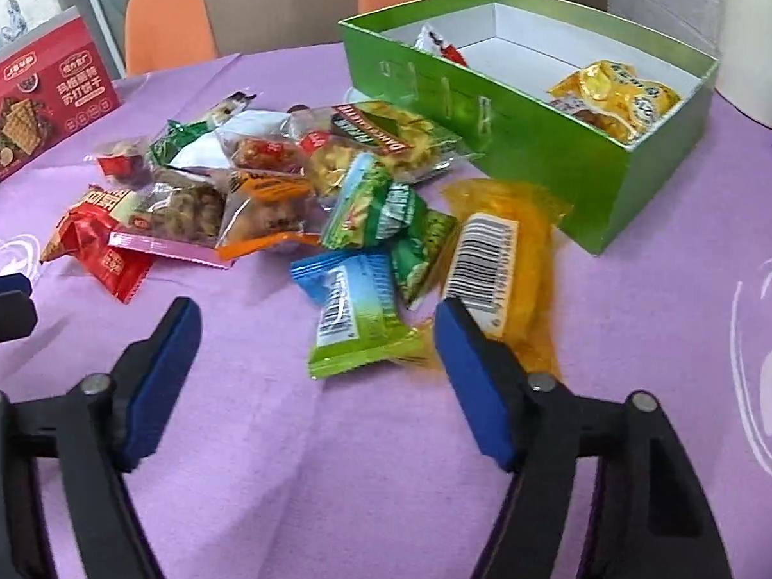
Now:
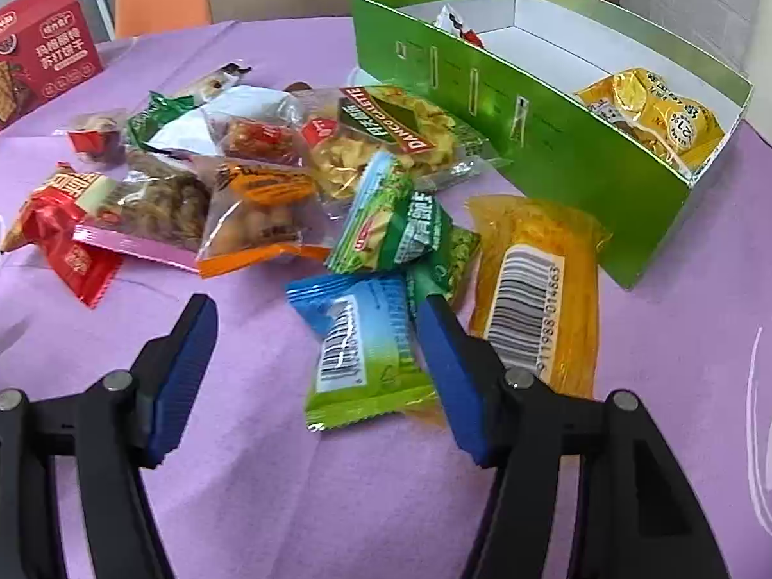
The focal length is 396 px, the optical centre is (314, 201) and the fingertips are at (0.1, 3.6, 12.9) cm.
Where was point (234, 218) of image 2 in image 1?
[246, 213]
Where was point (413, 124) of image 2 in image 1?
[395, 131]
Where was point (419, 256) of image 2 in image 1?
[397, 232]
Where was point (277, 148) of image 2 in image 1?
[282, 160]
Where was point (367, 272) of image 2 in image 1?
[355, 248]
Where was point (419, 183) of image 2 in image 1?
[400, 177]
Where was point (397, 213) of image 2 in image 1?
[376, 198]
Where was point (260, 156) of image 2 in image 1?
[267, 167]
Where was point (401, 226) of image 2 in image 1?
[379, 208]
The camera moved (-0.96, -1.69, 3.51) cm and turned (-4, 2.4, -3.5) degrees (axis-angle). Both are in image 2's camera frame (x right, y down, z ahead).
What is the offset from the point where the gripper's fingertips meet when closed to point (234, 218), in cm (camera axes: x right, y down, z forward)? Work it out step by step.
Same point in image 1: (246, 213)
Lens distortion: small
Corrected for the turn = (246, 213) rotated by (4, -2.4, 3.5) degrees = (229, 181)
Shift in y = 181 - 218 = -37 px
Pixels from centre = 181 - 201 = -20 px
Depth = (focal length * move down - pixels from centre * move ahead) / shift = (396 * (-1.69) - (-20) * 3.51) / (-37) = (-669.24 - (-70.2)) / (-37) = -599.04 / (-37) = 16.2 cm
Right of the camera = (x - centre x) * depth / focal length = (234 - 314) * 16.2 / 396 = -3.3 cm
Down from the camera = (y - centre y) * depth / focal length = (218 - 201) * 16.2 / 396 = 0.7 cm
Offset = (right, down, depth) - fingertips = (-3.3, 0.7, 16.2) - (0.1, 3.6, 12.9) = (-3.4, -2.9, 3.3) cm
Between the fingers? no
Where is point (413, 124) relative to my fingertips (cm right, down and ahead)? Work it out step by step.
Same point in image 1: (395, 131)
Lens distortion: small
Corrected for the turn = (395, 131) rotated by (4, -2.4, 3.5) degrees = (384, 107)
Shift in x = 384 - 413 = -29 px
Pixels from centre = 384 - 314 = 70 px
Depth = (focal length * move right - pixels from centre * move ahead) / shift = (396 * (-0.96) - 70 * 3.51) / (-29) = (-380.16 - 245.7) / (-29) = -625.86 / (-29) = 21.6 cm
Right of the camera ~ 5.6 cm
Down from the camera ~ -4.4 cm
Offset = (right, down, depth) - fingertips = (5.6, -4.4, 21.6) - (0.1, 3.6, 12.9) = (5.5, -8.0, 8.7) cm
Between the fingers? no
